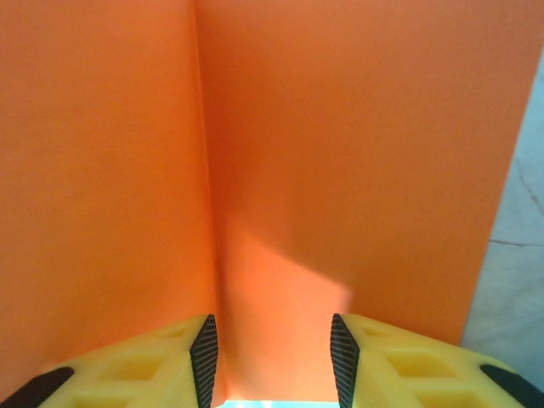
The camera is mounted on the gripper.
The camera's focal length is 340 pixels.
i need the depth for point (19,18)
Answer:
61 millimetres.
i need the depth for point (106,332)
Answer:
87 millimetres.
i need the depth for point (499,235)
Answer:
62 millimetres.
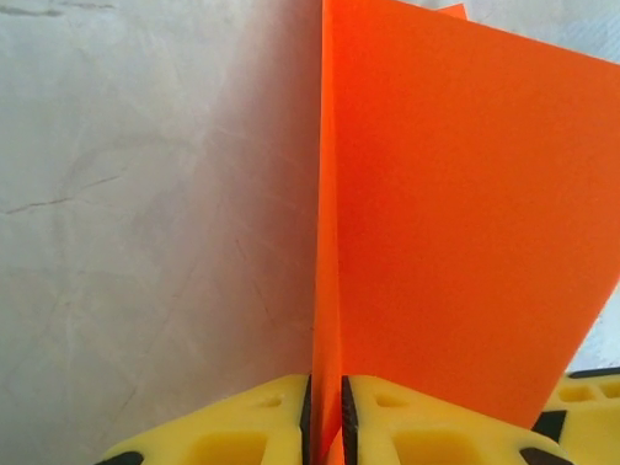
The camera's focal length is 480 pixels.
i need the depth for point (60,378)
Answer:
78 millimetres.
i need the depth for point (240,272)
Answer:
100 millimetres.
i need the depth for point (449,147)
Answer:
102 millimetres.
